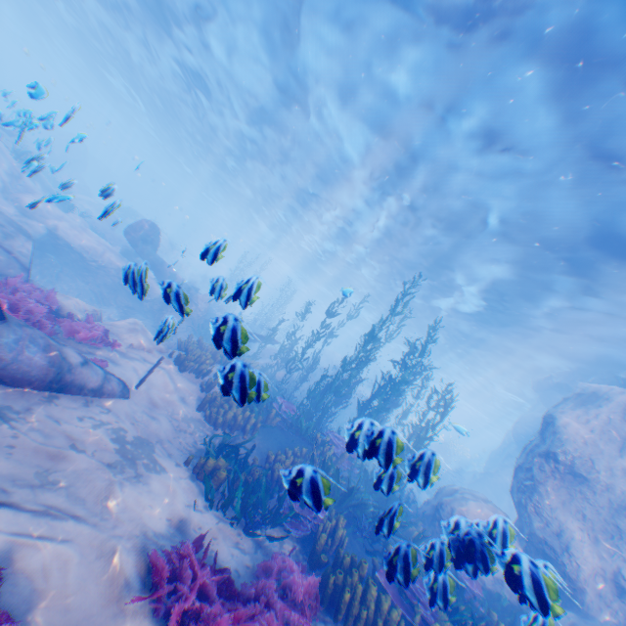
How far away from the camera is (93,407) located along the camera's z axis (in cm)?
622

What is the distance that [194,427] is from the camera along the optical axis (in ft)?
28.2

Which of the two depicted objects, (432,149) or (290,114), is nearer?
(432,149)

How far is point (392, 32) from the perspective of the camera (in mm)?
9680

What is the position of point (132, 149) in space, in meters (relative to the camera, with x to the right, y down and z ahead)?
(-37.30, -33.86, 64.69)

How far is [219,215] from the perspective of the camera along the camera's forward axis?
60.8 m

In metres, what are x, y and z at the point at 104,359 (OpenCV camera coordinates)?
(-5.07, 1.13, 7.60)

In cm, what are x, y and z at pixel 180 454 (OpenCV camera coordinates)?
(-303, 324, 716)

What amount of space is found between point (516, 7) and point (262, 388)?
33.7ft

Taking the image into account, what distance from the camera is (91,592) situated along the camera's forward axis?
11.4 feet

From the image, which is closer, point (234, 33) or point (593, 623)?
point (593, 623)

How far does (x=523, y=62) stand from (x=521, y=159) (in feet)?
9.88

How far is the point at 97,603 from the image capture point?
341 cm

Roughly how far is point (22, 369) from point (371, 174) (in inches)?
633

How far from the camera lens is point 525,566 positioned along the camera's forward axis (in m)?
3.09

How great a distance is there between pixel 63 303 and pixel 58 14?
3624cm

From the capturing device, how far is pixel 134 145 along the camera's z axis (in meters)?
59.1

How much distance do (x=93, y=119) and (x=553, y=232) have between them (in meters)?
87.9

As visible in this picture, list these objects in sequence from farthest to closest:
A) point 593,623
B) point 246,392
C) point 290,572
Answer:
point 593,623
point 290,572
point 246,392

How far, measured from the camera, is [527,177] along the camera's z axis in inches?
420

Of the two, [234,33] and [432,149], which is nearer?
[432,149]

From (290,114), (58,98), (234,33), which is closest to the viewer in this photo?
(234,33)

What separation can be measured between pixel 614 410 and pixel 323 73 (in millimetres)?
17416
